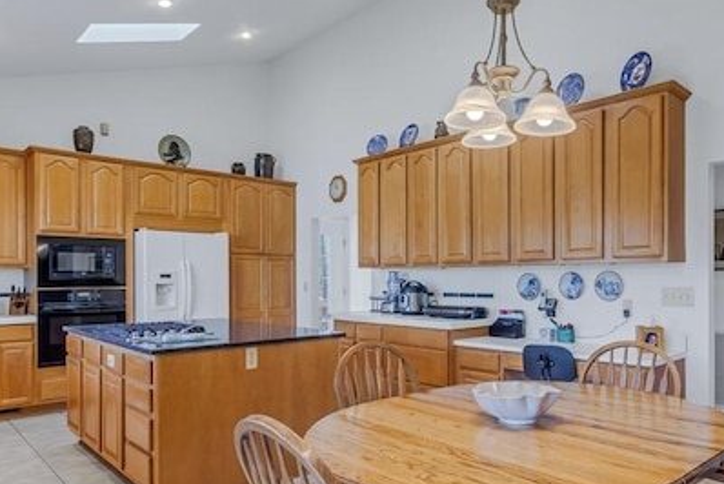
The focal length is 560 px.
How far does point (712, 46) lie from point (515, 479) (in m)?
3.30

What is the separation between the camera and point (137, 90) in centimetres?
635

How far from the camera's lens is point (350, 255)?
21.4 ft

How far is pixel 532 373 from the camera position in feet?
11.2

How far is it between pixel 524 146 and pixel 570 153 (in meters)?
0.38

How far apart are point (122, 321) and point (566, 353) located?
4.13m

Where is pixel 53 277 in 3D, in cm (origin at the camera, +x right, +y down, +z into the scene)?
(-268, 33, 514)

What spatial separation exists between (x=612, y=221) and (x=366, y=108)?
313 cm

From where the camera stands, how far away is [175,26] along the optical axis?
552 cm

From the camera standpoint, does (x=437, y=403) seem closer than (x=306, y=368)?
Yes

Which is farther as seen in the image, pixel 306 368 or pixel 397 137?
pixel 397 137

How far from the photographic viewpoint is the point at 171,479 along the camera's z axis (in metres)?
2.89

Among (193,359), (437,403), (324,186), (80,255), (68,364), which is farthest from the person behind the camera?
(324,186)

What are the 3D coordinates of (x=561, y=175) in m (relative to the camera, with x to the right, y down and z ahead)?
(1.36, -0.45, 3.79)

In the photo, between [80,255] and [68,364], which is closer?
[68,364]

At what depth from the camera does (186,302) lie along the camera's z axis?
222 inches

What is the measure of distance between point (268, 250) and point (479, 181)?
305 cm

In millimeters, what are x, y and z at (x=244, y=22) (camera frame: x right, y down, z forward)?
(-1096, -2062, 5684)

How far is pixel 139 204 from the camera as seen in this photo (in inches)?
226

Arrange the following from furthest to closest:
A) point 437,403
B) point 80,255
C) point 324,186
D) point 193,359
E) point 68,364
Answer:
point 324,186
point 80,255
point 68,364
point 193,359
point 437,403

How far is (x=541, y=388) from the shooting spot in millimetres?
1962

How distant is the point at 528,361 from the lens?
3.41 meters

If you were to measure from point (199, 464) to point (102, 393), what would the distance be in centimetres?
93
